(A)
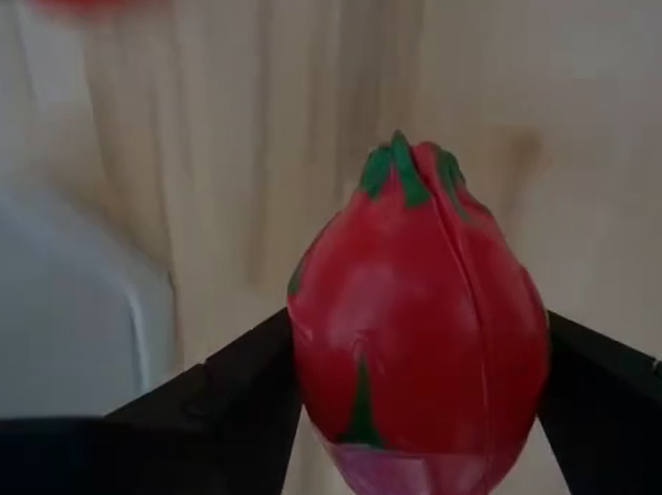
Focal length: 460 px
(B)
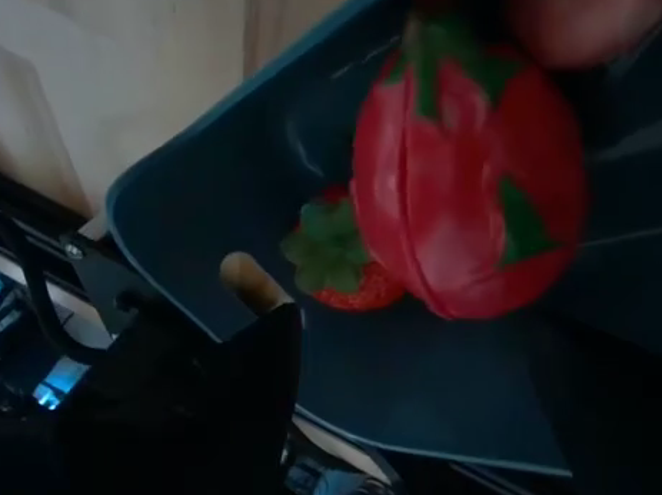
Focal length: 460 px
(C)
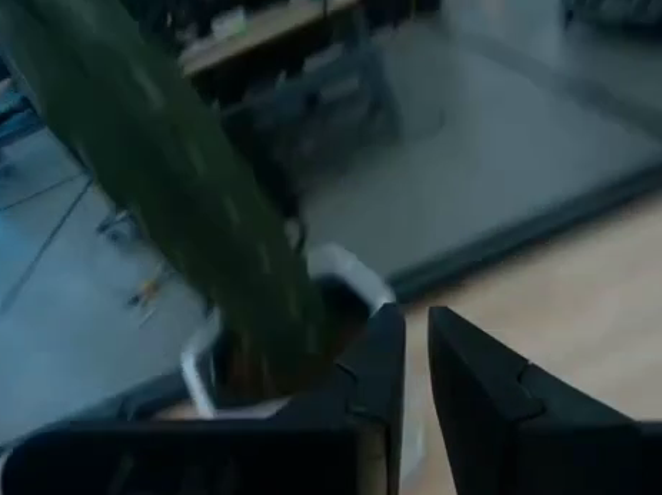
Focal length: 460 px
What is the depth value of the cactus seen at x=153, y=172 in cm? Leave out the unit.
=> 20.7
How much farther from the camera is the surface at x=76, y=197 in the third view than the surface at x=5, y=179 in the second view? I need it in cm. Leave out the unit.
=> 372.5
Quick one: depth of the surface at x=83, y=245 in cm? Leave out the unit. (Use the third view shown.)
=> 321.9
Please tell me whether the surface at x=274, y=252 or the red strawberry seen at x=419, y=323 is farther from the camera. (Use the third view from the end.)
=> surface at x=274, y=252
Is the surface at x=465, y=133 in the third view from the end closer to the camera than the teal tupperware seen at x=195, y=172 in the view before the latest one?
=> no
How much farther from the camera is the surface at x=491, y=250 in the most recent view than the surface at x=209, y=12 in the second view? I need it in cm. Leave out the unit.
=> 32.7
